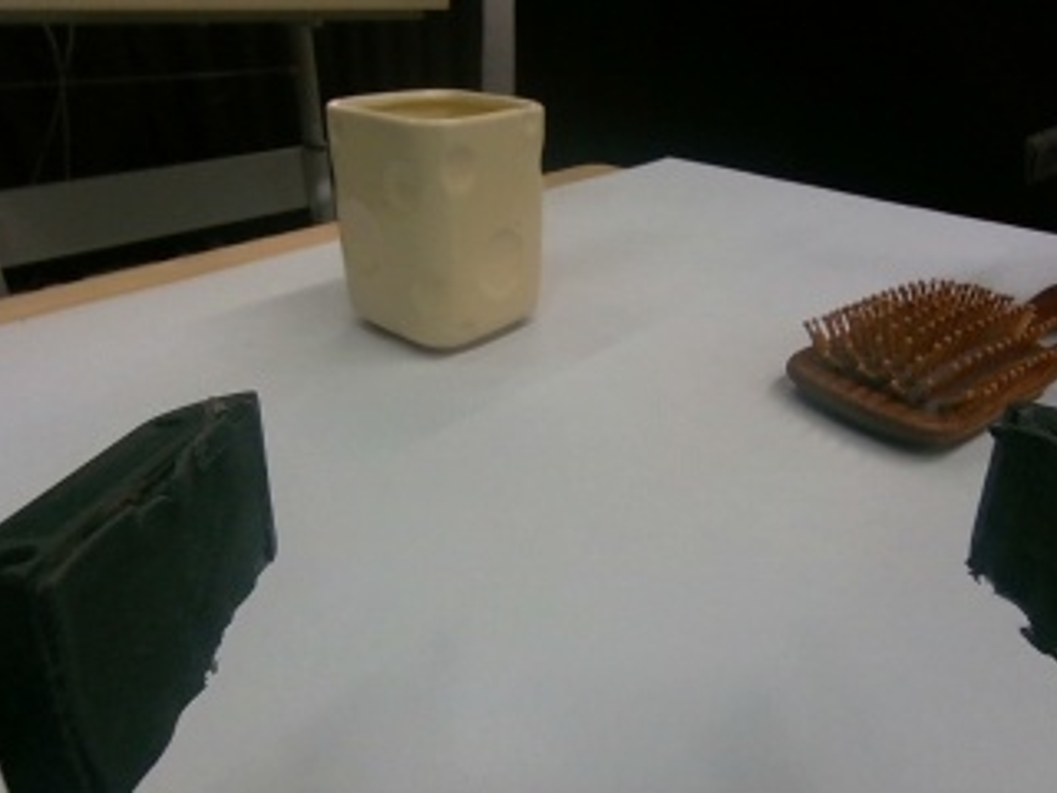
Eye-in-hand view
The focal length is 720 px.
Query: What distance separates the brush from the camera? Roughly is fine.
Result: 12 in
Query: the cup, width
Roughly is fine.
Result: 4 in
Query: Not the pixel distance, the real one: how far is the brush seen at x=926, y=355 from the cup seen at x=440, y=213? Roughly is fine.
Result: 9 in
